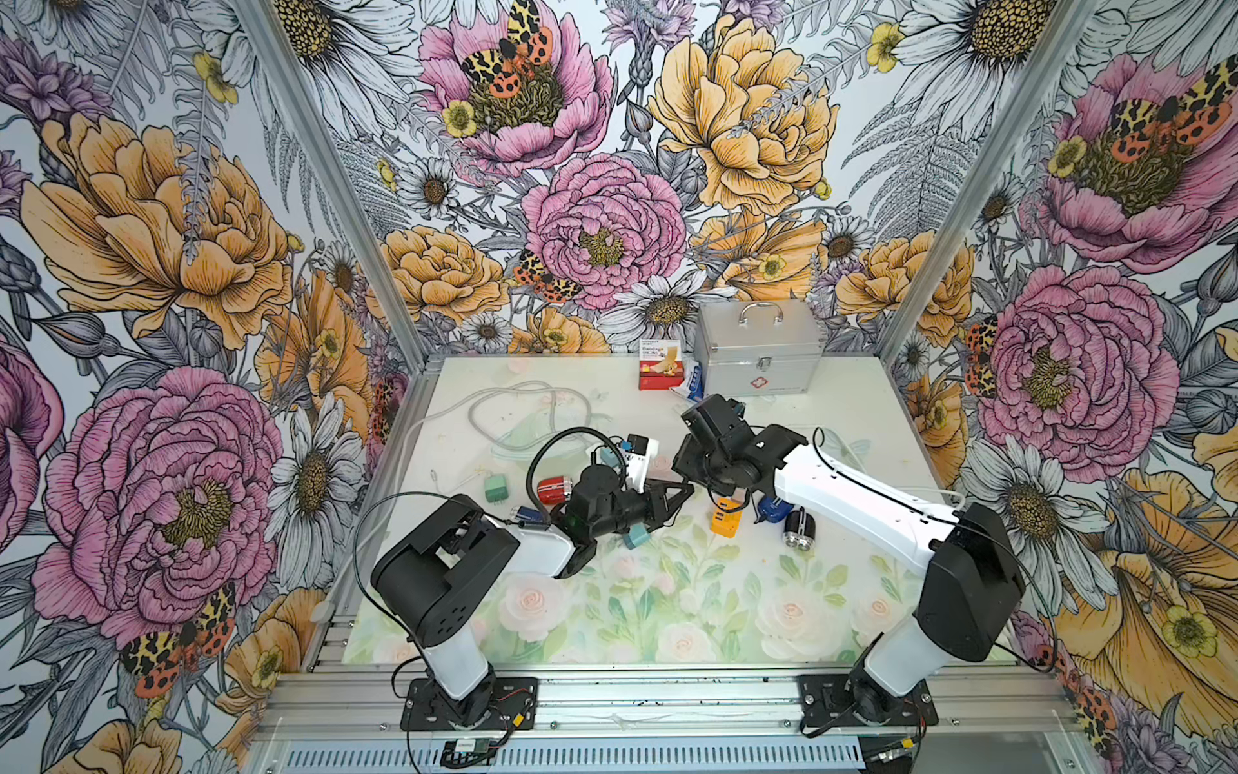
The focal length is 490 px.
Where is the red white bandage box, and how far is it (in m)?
(661, 364), 1.175 m
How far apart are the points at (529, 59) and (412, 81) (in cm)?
19.9
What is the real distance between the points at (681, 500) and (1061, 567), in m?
0.61
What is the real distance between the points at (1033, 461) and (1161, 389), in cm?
22.9
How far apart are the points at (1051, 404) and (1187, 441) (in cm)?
19.8
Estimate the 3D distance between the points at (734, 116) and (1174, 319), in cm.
67.8
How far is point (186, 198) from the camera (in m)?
0.62
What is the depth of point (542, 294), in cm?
113.3
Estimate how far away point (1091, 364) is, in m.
0.72
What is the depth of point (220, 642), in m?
0.67
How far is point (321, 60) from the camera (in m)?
0.78
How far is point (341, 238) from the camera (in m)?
0.95
